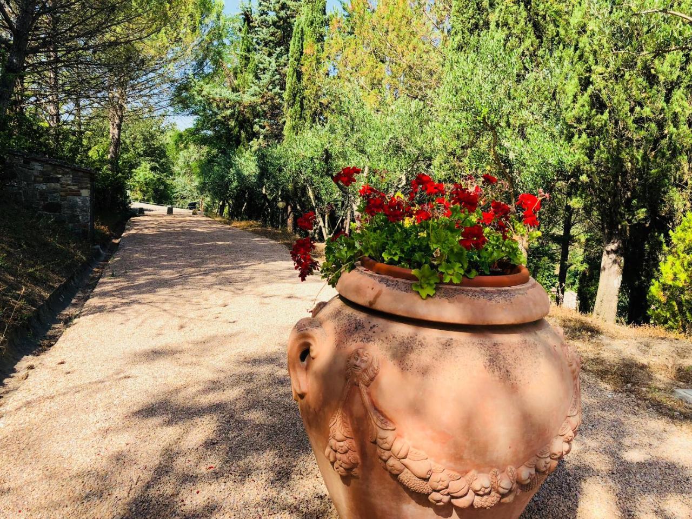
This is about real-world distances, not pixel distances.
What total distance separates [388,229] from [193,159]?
40.8 metres

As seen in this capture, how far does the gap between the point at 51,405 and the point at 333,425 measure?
9.66ft

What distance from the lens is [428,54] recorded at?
1252cm

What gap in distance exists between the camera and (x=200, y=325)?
18.5 ft

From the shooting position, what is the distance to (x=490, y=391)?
1625mm

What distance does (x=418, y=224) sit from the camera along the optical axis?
2.39m

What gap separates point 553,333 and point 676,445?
234 centimetres

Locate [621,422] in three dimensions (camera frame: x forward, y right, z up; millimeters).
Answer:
(3609, 2392, -1415)

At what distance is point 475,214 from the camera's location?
260 centimetres

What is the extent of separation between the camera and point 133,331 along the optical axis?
17.4 feet

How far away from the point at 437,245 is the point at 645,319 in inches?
357

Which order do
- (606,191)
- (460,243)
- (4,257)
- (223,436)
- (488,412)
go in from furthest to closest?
(606,191)
(4,257)
(223,436)
(460,243)
(488,412)

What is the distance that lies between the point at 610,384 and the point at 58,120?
18.6 m

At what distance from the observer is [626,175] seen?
7.30 m

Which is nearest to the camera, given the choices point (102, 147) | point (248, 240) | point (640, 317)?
point (640, 317)

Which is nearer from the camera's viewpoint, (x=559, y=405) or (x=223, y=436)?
(x=559, y=405)

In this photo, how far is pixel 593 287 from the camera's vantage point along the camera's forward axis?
10.3m

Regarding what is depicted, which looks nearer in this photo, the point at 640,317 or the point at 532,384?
the point at 532,384

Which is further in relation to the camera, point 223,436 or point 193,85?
point 193,85

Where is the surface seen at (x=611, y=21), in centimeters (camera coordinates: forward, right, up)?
(674, 430, 386)

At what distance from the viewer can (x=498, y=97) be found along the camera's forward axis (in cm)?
822

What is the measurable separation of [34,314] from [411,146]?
8697mm

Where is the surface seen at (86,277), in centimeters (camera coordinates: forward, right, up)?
(812, -507, -34)
